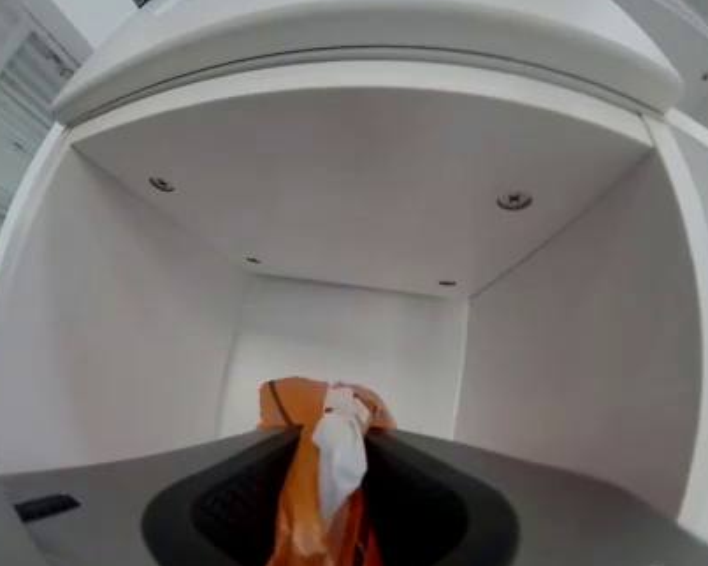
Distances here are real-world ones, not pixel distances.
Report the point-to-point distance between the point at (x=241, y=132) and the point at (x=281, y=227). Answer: 3.3 in
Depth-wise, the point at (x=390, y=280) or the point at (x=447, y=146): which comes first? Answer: the point at (x=447, y=146)
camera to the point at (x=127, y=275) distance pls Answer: 5.5 in
